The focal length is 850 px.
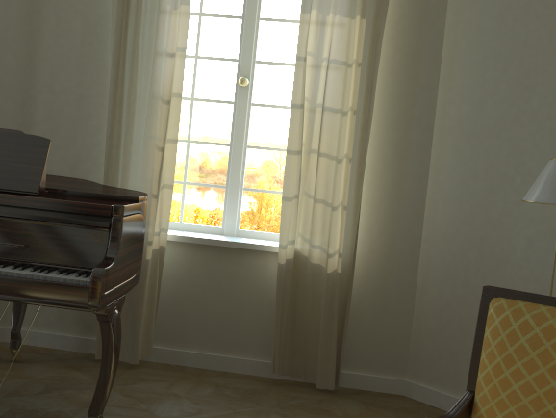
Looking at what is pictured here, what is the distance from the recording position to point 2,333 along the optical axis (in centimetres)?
567

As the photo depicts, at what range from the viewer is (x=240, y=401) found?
196 inches

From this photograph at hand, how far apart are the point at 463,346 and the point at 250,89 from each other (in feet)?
7.09

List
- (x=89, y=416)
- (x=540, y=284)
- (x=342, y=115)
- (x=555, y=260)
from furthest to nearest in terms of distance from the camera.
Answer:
(x=342, y=115)
(x=540, y=284)
(x=555, y=260)
(x=89, y=416)

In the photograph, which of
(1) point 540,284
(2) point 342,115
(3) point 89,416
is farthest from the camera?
(2) point 342,115

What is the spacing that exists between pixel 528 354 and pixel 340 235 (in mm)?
2776

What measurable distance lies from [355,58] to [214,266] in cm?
160

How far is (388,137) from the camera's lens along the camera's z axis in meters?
5.47

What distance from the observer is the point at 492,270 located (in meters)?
5.10

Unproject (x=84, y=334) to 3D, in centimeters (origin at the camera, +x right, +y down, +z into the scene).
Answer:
(-130, 85, 567)

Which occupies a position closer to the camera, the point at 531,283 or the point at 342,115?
the point at 531,283

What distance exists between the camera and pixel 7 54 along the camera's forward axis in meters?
5.49

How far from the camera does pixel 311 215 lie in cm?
540

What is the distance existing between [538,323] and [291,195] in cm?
288

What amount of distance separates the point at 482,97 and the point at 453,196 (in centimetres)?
62

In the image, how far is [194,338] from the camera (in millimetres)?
5620

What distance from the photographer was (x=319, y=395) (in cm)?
530

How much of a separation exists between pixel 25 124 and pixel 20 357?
1.55 meters

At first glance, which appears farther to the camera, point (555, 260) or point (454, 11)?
point (454, 11)

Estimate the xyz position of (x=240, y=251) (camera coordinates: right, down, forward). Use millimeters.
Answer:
(-243, 279, 5570)

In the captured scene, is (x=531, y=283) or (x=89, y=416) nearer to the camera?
(x=89, y=416)

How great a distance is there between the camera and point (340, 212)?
5.34 m

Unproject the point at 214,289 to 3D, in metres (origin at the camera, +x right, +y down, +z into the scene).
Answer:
(-0.41, 0.53, 5.59)
